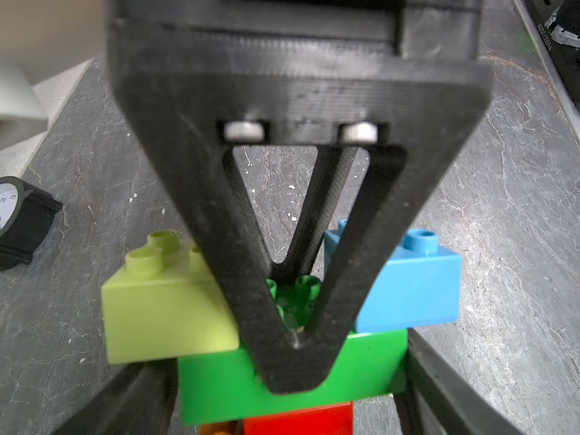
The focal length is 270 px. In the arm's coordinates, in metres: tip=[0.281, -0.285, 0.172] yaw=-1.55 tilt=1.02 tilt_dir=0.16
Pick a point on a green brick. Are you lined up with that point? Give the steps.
Green brick: pixel (369, 360)
Spot straight below the gripper: (283, 339)
Gap right in the image: about 0.028 m
Gap up in the image: about -0.007 m
Image right, in the arm's axes = (cos(yaw), sin(yaw)) = (cos(-1.55), sin(-1.55)) = (0.021, -1.000)
Image up, in the arm's axes = (-sin(yaw), cos(yaw)) = (1.000, 0.021)
Move = gap right * image right + gap up * image up = 0.028 * (0.021, -1.000) + (-0.007) * (1.000, 0.021) = (-0.006, -0.028) m
Target = tip + move = (0.281, -0.285) + (-0.006, -0.028) = (0.275, -0.313) m
Length of the move = sqrt((-0.006)^2 + (-0.028)^2) = 0.029 m
Lined up (within 0.02 m)? 0.029 >= 0.02, so no
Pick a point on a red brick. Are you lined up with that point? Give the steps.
Red brick: pixel (299, 421)
Spot straight below the gripper: (283, 339)
Gap right in the image: about 0.008 m
Gap up in the image: about -0.020 m
Image right, in the arm's axes = (cos(yaw), sin(yaw)) = (cos(-1.55), sin(-1.55)) = (0.021, -1.000)
Image up, in the arm's axes = (-sin(yaw), cos(yaw)) = (1.000, 0.021)
Move = gap right * image right + gap up * image up = 0.008 * (0.021, -1.000) + (-0.020) * (1.000, 0.021) = (-0.020, -0.008) m
Target = tip + move = (0.281, -0.285) + (-0.020, -0.008) = (0.261, -0.293) m
Length of the move = sqrt((-0.020)^2 + (-0.008)^2) = 0.022 m
Lined up (within 0.02 m)? 0.022 >= 0.02, so no
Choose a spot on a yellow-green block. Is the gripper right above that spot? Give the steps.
Yellow-green block: pixel (167, 306)
Spot straight below the gripper: (283, 339)
Gap right in the image: about -0.018 m
Gap up in the image: about 0.004 m
Image right, in the arm's axes = (cos(yaw), sin(yaw)) = (cos(-1.55), sin(-1.55)) = (0.021, -1.000)
Image up, in the arm's axes = (-sin(yaw), cos(yaw)) = (1.000, 0.021)
Move = gap right * image right + gap up * image up = -0.018 * (0.021, -1.000) + 0.004 * (1.000, 0.021) = (0.004, 0.018) m
Target = tip + move = (0.281, -0.285) + (0.004, 0.018) = (0.285, -0.267) m
Length of the move = sqrt(0.004^2 + 0.018^2) = 0.018 m
Lined up (within 0.02 m)? 0.018 < 0.02, so yes
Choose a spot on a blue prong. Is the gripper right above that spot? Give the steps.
Blue prong: pixel (408, 286)
Spot straight below the gripper: (283, 339)
Gap right in the image: about 0.040 m
Gap up in the image: about 0.010 m
Image right, in the arm's axes = (cos(yaw), sin(yaw)) = (cos(-1.55), sin(-1.55)) = (0.021, -1.000)
Image up, in the arm's axes = (-sin(yaw), cos(yaw)) = (1.000, 0.021)
Move = gap right * image right + gap up * image up = 0.040 * (0.021, -1.000) + 0.010 * (1.000, 0.021) = (0.011, -0.040) m
Target = tip + move = (0.281, -0.285) + (0.011, -0.040) = (0.292, -0.325) m
Length of the move = sqrt(0.011^2 + (-0.040)^2) = 0.041 m
Lined up (within 0.02 m)? 0.041 >= 0.02, so no
